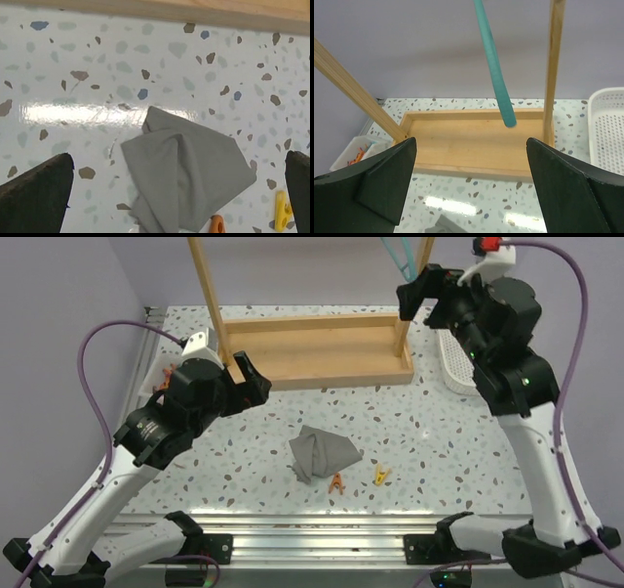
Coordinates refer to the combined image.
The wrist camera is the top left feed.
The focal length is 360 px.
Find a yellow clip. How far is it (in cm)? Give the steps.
Position in the image: (281, 211)
Opposite edges: (283, 191), (283, 229)
Span in pixels = 229 − 191 = 38 px
Physical span ≈ 5.5 cm
Distance from the camera = focal length × physical span / span in pixels = 360 × 5.5 / 38 = 52.1 cm
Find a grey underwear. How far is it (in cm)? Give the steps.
Position in the image: (187, 174)
Opposite edges: (132, 206), (216, 131)
Span in pixels = √((216 − 132)² + (206 − 131)²) = 113 px
Physical span ≈ 15.0 cm
Distance from the camera = focal length × physical span / span in pixels = 360 × 15.0 / 113 = 47.8 cm
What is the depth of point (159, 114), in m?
0.462
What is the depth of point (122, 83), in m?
0.447
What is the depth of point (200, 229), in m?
0.450
